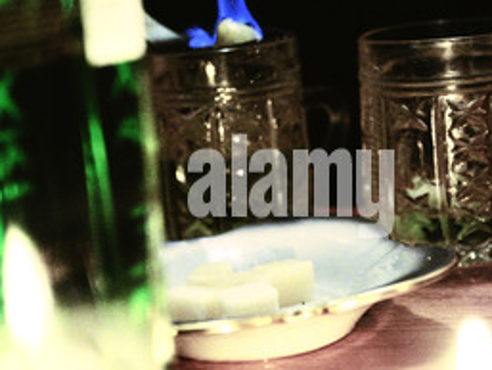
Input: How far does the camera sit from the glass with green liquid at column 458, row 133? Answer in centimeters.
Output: Approximately 67.3 centimeters
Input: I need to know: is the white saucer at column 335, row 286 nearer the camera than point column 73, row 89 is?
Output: No
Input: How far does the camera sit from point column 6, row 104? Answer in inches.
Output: Approximately 18.8 inches
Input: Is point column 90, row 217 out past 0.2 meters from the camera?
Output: Yes
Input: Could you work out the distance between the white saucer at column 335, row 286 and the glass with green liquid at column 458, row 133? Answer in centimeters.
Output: Approximately 9.6 centimeters
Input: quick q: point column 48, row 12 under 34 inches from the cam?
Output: Yes
